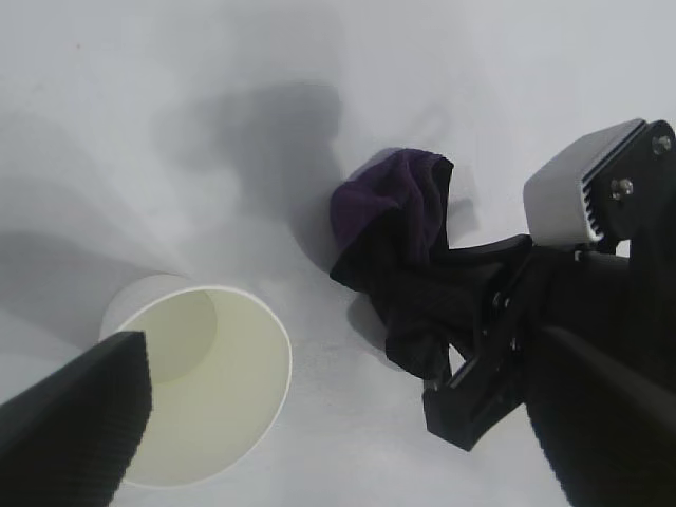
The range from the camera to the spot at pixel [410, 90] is 30.5 centimeters.
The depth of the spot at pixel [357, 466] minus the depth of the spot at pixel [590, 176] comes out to 13.9 centimeters.
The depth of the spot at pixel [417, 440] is 33.8 centimeters.
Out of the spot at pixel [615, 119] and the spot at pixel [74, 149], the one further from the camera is the spot at pixel [615, 119].
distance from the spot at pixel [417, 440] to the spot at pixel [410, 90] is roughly 21.1 centimeters
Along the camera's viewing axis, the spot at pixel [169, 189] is 25.0 centimeters out.
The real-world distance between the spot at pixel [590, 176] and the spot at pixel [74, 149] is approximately 20.1 centimeters.
